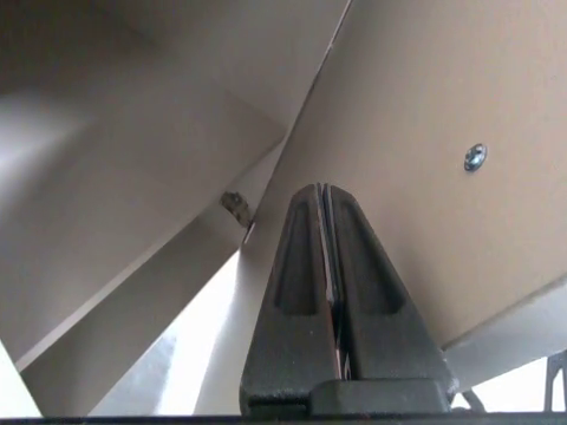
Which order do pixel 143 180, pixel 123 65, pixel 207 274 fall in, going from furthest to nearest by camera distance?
pixel 207 274
pixel 123 65
pixel 143 180

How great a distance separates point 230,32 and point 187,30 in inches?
2.65

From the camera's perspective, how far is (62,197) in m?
0.35

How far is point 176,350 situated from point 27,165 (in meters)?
0.45

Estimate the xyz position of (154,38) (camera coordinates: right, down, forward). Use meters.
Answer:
(-0.176, -0.238, 0.529)

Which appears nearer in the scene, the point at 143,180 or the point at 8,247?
the point at 8,247

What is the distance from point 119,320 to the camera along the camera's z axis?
1.869 feet

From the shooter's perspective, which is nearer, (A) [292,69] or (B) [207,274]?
(A) [292,69]

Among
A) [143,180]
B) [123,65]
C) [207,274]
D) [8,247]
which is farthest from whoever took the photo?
[207,274]

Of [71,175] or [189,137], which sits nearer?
[71,175]

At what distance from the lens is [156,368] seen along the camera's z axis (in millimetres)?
665

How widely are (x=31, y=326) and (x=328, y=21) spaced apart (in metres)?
0.39

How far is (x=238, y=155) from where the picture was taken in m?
0.46

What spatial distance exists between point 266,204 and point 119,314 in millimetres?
272

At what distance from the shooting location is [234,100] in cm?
51.8

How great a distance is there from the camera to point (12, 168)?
352 millimetres

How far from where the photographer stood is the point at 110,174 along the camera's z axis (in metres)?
0.38

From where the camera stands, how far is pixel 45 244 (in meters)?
0.32

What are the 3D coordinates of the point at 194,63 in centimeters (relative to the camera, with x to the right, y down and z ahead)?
(-12.0, -20.1, 52.1)

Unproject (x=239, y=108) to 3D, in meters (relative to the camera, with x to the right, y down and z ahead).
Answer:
(-0.058, -0.138, 0.513)

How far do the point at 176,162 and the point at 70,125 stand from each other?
11.2 centimetres

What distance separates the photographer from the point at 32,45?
0.46 m

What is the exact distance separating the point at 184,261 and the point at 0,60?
0.37m
